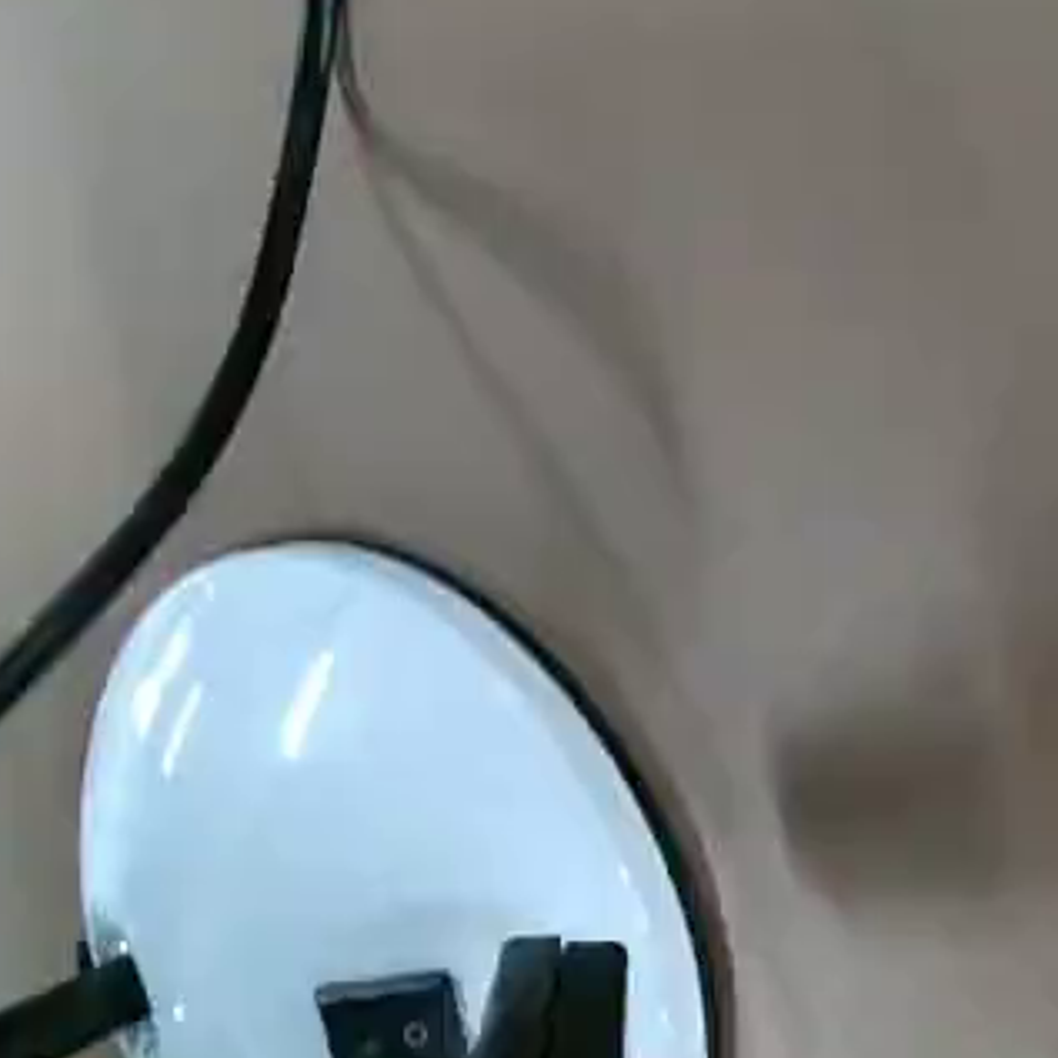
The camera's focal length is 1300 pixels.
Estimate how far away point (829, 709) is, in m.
0.169
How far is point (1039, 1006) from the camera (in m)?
0.160
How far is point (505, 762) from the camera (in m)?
0.190
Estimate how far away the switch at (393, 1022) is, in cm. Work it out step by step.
Real size ~ 2.0 cm
Endpoints: (328, 1039), (458, 1006)
Apparent size = sqrt((458 - 328)**2 + (1039 - 1006)**2) = 134 px
Depth = focal length * real size / apparent size = 1300 * 2.0 / 134 = 19.4 cm
